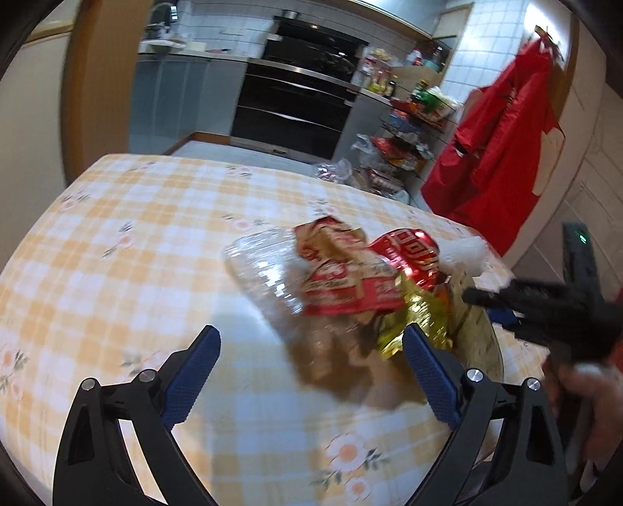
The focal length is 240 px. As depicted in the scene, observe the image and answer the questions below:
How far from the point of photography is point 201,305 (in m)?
0.223

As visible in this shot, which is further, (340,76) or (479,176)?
(340,76)

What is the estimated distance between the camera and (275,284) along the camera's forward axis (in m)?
0.267

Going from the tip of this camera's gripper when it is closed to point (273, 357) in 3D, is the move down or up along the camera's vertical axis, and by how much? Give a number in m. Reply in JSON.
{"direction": "down", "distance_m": 0.058}

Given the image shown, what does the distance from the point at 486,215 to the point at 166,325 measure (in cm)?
92.9

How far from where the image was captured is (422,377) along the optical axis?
87 mm

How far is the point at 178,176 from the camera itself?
37.9 centimetres

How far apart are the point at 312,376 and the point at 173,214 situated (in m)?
0.282

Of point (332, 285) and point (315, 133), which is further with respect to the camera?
point (315, 133)

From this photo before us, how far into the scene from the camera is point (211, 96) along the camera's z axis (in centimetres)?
149.9

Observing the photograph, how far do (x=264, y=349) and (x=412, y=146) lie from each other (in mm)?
1516

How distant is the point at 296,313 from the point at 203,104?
2041mm

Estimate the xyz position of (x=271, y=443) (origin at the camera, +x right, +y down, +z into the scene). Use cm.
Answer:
(-3.1, 14.9, 14.9)

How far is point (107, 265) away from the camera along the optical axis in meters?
0.205

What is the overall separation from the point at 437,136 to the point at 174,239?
1.585 meters

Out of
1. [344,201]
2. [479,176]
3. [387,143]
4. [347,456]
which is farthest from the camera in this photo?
[387,143]

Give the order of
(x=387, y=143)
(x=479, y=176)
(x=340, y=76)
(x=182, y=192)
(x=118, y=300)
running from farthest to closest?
(x=340, y=76)
(x=387, y=143)
(x=479, y=176)
(x=182, y=192)
(x=118, y=300)

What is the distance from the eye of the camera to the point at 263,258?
29.3 centimetres

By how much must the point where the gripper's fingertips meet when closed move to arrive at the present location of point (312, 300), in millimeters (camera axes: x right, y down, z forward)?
(3, 1, 70)

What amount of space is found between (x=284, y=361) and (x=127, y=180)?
1.332ft

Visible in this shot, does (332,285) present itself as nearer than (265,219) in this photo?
Yes

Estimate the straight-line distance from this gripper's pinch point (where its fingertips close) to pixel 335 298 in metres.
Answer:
0.068

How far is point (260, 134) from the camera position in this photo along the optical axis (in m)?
1.806

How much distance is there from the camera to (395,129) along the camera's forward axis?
127.5 cm

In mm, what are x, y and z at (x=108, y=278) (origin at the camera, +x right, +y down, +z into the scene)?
(-223, 22, 196)

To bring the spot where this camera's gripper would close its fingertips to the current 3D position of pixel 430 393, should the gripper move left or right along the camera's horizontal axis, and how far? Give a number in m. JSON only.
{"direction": "right", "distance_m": 0.049}

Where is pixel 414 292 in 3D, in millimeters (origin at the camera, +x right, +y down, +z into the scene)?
(104, 34, 222)
